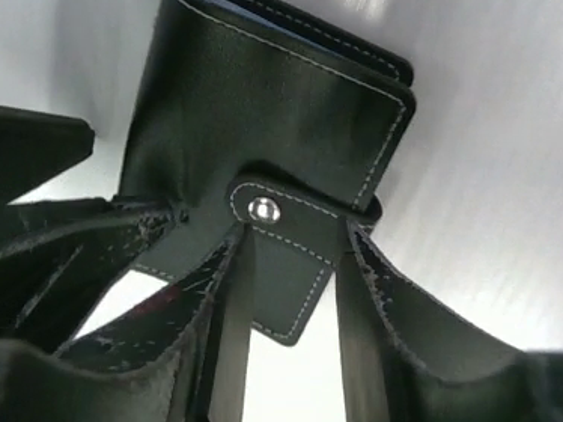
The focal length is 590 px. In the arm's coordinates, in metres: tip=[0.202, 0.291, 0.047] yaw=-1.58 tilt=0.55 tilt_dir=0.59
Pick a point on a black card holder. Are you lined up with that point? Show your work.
Black card holder: pixel (255, 88)
Going straight down, the gripper lands at: (323, 190)
Error right in the picture ≈ -0.019 m
Error up in the picture ≈ 0.029 m
Picture right, in the arm's axes = (cos(yaw), sin(yaw)) = (cos(-1.58), sin(-1.58)) = (-0.009, -1.000)
Picture up, in the arm's axes = (-sin(yaw), cos(yaw)) = (1.000, -0.009)
Move = error right × picture right + error up × picture up = -0.019 × (-0.009, -1.000) + 0.029 × (1.000, -0.009) = (0.029, 0.019) m
New position = tip + move = (0.202, 0.291) + (0.029, 0.019) = (0.231, 0.310) m
Length of the move = √(0.029² + 0.019²) = 0.035 m
Lined up (within 0.02 m)? 0.035 ≥ 0.02, so no
